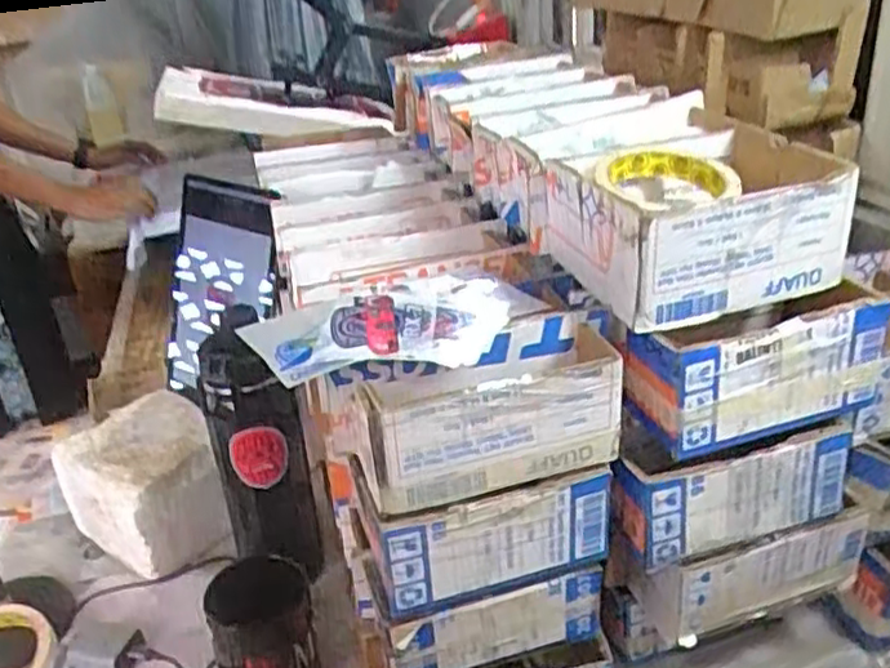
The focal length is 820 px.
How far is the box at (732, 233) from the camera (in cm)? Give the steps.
Endpoints: (548, 252), (860, 173)
Real size ≈ 21.8 cm
Apparent size = √((860 − 548)² + (252 − 173)²) = 322 px
Distance from the camera = focal length × real size / apparent size = 820 × 21.8 / 322 = 55.5 cm
